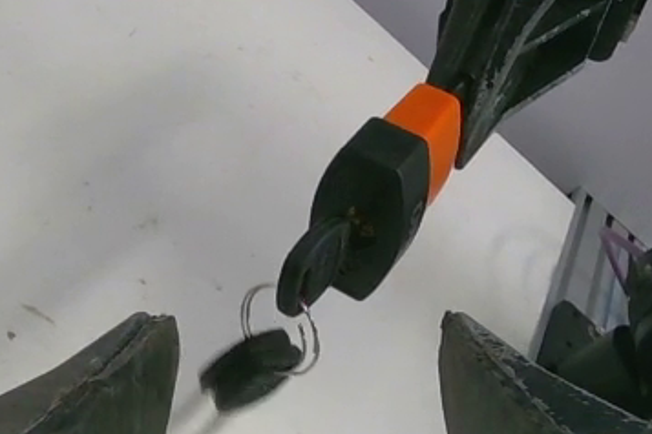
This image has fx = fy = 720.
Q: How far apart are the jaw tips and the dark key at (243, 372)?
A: 212 mm.
